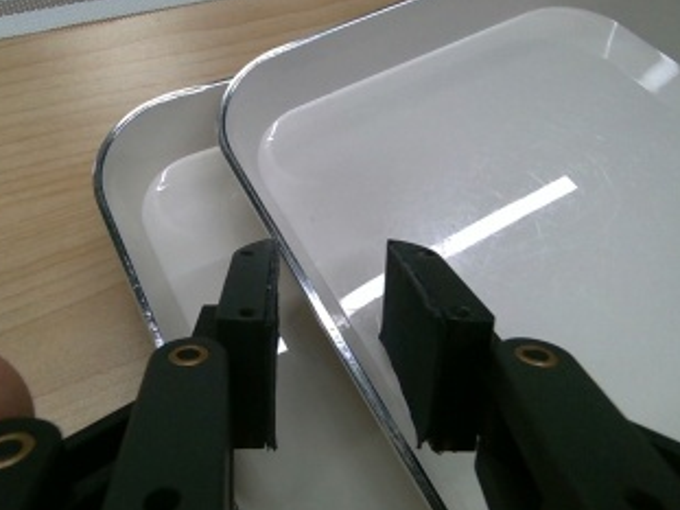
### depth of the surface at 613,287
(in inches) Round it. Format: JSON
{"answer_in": 6}

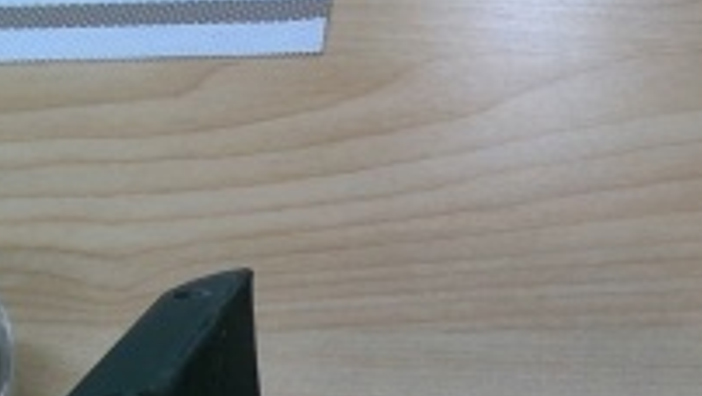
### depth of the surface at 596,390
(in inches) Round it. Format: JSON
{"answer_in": 5}

